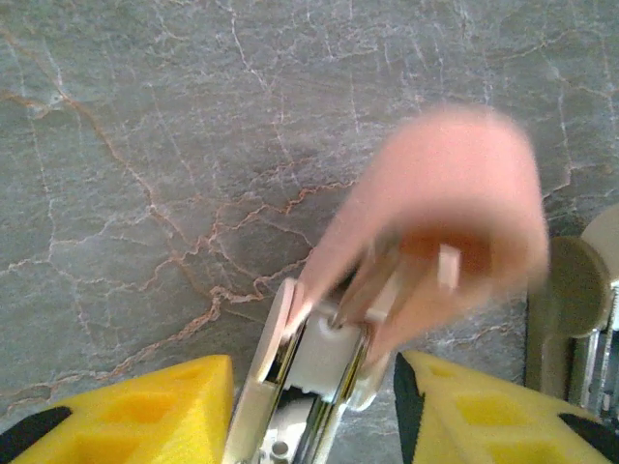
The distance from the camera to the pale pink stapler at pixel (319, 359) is 8.9 centimeters.
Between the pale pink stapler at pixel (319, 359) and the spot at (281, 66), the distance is 7.4 centimeters.
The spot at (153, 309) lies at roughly 10.5 centimeters from the camera.
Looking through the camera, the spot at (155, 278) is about 10.4 centimeters away.
